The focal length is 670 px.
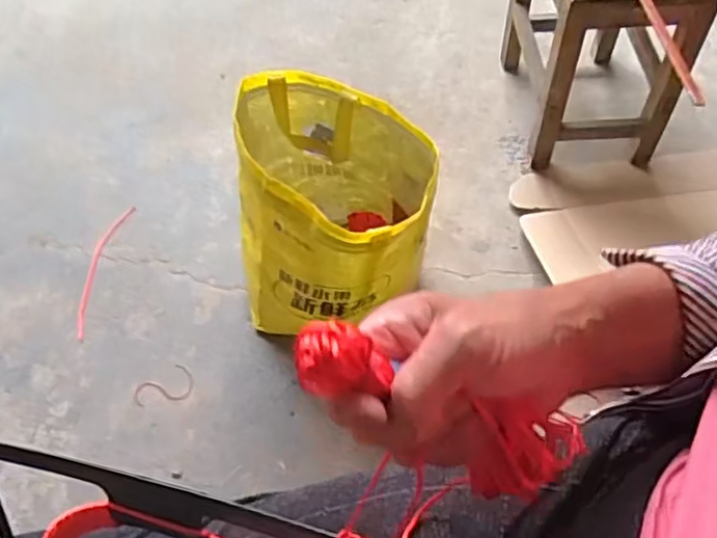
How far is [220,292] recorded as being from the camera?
92.8cm

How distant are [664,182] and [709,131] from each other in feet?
0.43

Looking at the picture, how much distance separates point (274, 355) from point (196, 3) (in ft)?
2.72

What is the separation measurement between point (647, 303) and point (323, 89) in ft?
1.90

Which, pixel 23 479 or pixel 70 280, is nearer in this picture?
pixel 23 479

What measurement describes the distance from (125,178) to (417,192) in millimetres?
487

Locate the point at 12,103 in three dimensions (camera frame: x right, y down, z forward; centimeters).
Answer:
(-60.9, -29.1, 115.7)

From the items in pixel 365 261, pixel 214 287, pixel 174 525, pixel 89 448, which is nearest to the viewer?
pixel 174 525

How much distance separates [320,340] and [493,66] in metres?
0.97

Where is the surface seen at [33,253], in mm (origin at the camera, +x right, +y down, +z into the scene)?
(-479, -22, 970)

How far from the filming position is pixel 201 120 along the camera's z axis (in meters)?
1.15

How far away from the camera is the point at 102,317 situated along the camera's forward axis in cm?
90.8

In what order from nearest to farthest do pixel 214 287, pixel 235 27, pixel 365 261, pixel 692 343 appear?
pixel 692 343 < pixel 365 261 < pixel 214 287 < pixel 235 27

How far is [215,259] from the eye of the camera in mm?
954

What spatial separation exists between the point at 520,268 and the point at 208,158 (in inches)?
20.46

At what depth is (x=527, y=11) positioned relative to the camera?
3.488ft

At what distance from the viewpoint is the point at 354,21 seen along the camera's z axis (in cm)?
126.2

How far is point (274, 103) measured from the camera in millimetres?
841

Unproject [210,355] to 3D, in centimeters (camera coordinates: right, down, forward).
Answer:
(-19.6, 11.4, 87.6)

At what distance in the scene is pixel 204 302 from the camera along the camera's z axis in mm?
921

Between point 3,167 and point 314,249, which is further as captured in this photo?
point 3,167

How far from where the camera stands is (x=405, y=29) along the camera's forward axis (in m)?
1.26

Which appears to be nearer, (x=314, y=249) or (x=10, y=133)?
(x=314, y=249)
